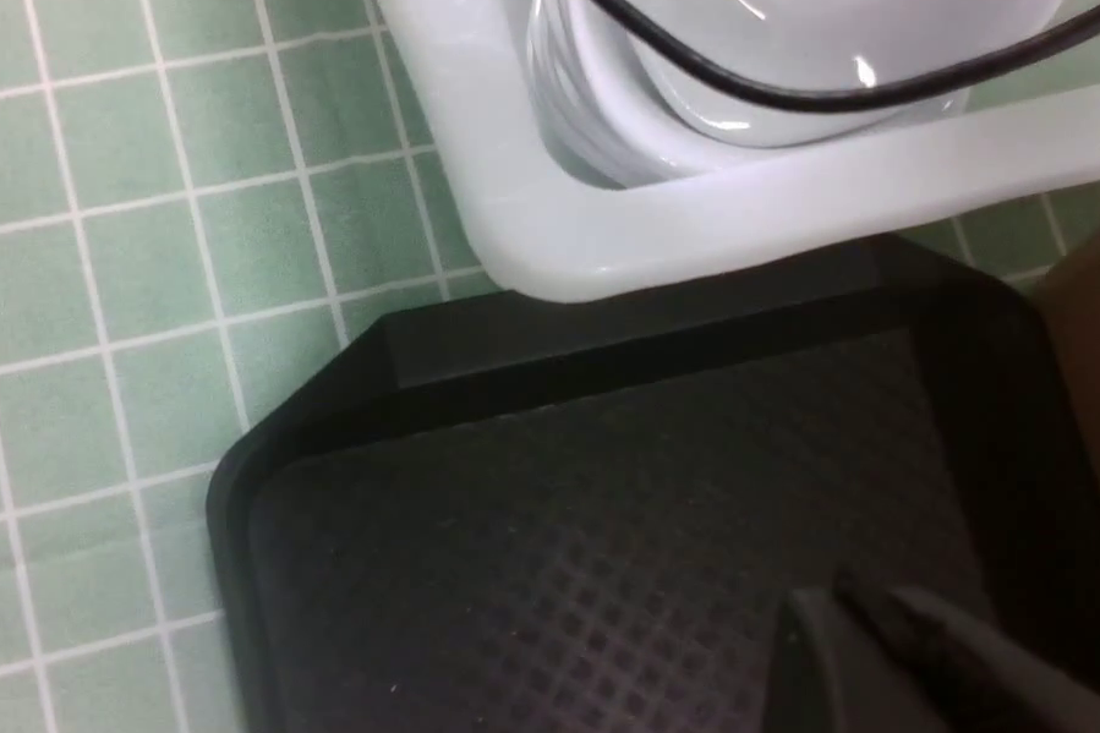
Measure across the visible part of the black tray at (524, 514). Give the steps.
Real size: about 30.1 cm
Opposite edges: (226, 609), (1091, 476)
Apparent size = sqrt((1091 - 226)^2 + (609 - 476)^2) = 875 px
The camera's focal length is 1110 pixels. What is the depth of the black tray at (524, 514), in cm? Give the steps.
Distance from the camera = focal length * real size / apparent size = 1110 * 30.1 / 875 = 38.2 cm
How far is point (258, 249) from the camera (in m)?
0.382
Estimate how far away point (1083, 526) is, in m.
0.391
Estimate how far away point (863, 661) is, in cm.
9.3
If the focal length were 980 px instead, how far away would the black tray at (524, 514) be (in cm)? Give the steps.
Distance from the camera = focal length * real size / apparent size = 980 * 30.1 / 875 = 33.7 cm
